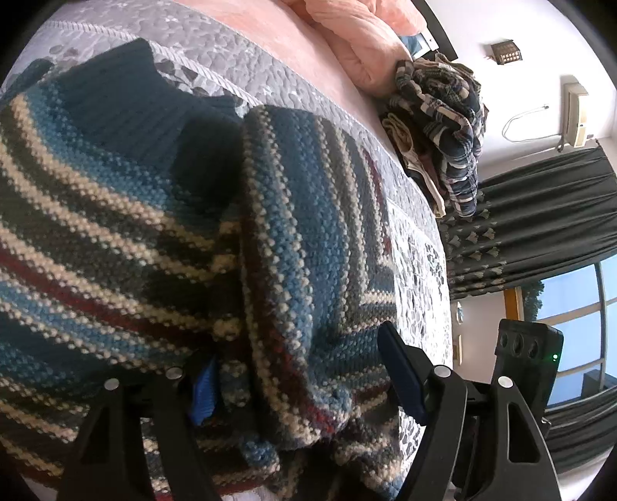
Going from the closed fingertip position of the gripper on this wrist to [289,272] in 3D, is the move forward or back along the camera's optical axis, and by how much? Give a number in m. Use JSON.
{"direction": "back", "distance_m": 0.031}

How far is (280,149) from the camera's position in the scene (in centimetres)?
11.1

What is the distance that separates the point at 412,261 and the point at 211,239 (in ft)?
1.287

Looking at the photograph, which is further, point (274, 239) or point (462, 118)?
point (462, 118)

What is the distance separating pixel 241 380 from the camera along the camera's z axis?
91mm

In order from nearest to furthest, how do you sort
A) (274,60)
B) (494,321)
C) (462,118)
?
(274,60)
(462,118)
(494,321)

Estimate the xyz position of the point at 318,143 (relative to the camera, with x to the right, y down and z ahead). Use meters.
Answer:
(0.006, -0.070, 0.128)

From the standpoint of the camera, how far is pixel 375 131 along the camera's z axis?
0.473m

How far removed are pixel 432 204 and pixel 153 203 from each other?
2.806 feet

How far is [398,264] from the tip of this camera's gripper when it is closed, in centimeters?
27.8

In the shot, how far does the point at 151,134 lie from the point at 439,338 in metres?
0.632

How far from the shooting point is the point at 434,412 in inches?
2.17

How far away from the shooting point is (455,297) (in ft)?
6.511

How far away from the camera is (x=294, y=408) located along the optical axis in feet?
0.277

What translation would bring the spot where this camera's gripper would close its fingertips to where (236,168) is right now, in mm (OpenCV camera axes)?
(-45, -95, 8)

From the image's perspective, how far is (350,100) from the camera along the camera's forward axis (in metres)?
0.427

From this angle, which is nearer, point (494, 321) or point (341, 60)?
point (341, 60)

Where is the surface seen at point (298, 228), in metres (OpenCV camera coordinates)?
(-0.004, -0.015, 0.108)

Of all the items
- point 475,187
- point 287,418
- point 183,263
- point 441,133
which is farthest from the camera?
point 475,187

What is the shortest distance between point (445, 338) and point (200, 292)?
66.4cm

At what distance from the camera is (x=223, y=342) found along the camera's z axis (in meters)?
0.096

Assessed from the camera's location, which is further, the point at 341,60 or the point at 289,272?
the point at 341,60

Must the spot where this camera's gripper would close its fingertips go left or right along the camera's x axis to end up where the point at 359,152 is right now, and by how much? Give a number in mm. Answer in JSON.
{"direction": "right", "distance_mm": 37}

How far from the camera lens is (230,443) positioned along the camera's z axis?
8.7 cm

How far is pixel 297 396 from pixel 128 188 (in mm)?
123

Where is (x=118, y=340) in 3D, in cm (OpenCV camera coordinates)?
(-8.4, 3.5, 7.5)

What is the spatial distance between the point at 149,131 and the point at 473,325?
8.037 feet
